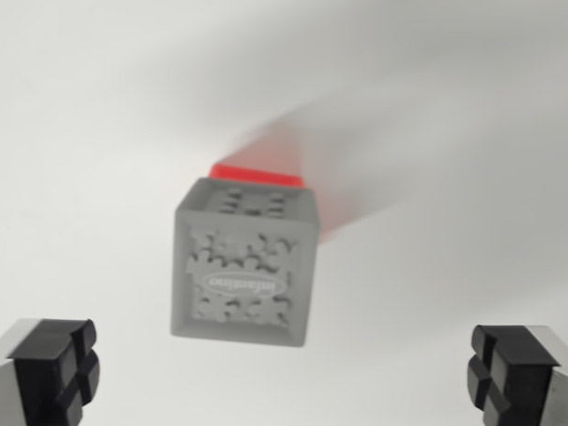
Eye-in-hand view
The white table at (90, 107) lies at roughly 27.3 cm from the camera.
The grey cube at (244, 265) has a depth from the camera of 18.6 cm.
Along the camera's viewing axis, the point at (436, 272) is 30.1 cm out.
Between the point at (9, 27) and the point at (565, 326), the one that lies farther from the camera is the point at (565, 326).
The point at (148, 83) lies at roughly 26.9 cm from the camera.
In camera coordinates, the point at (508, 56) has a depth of 26.1 cm.
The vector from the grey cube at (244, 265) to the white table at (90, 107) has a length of 15.2 cm.
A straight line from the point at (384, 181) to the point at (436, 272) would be 7.0 cm long.
